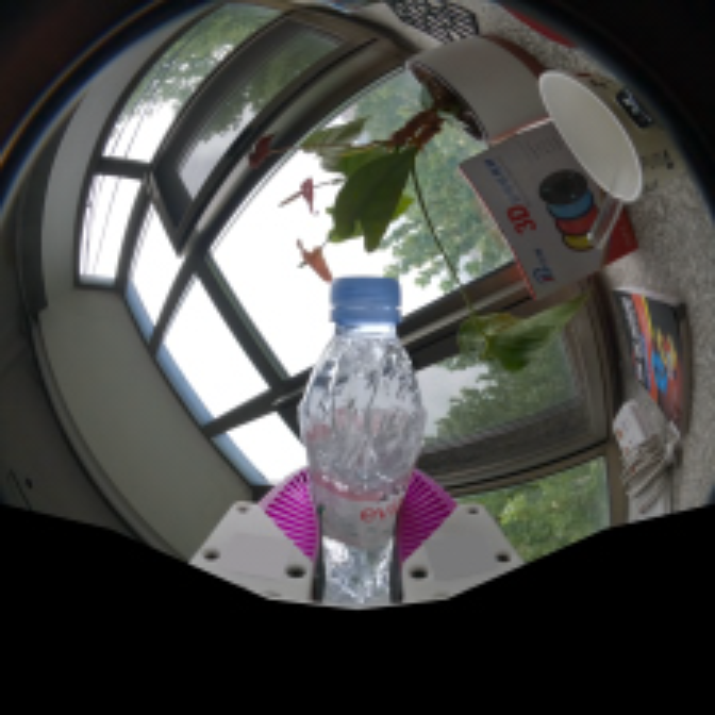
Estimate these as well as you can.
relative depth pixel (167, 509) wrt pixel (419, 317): 56.1 centimetres
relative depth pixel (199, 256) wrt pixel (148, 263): -26.4 centimetres
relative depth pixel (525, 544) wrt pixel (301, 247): 23.1 centimetres
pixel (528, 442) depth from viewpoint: 75.8 centimetres
